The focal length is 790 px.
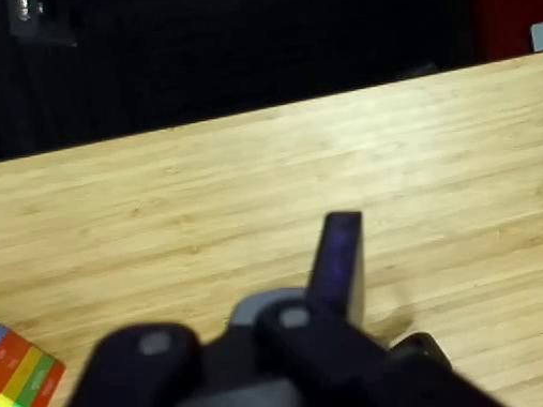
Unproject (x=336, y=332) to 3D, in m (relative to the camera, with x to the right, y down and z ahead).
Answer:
(0.009, 0.018, 0.114)

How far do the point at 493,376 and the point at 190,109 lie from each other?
0.91 meters

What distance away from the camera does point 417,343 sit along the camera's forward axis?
64.0 centimetres

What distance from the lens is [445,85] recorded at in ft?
2.12

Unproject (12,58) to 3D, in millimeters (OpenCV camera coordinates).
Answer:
(-432, -251, 1449)

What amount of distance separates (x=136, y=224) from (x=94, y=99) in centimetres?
86.0

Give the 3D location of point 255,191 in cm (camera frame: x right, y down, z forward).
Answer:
(-1.2, -1.0, 65.6)

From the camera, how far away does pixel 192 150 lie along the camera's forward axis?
0.65m

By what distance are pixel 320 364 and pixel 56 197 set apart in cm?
56.9

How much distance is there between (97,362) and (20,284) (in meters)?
0.58

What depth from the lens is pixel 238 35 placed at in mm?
1452

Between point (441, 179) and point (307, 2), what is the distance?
2.820 feet

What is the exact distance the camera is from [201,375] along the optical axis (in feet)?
0.38

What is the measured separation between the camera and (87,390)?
0.351 ft

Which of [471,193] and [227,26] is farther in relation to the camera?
[227,26]

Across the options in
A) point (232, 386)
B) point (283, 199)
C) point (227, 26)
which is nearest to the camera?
point (232, 386)

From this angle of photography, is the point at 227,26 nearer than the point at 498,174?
No

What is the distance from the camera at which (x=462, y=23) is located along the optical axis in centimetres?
146.1

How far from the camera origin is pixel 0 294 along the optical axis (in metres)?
0.66

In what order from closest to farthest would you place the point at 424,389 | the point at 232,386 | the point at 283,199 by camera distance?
the point at 424,389, the point at 232,386, the point at 283,199

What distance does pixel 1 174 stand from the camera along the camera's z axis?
2.115ft

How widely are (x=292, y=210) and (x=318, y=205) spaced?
21mm

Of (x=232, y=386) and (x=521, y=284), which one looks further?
(x=521, y=284)
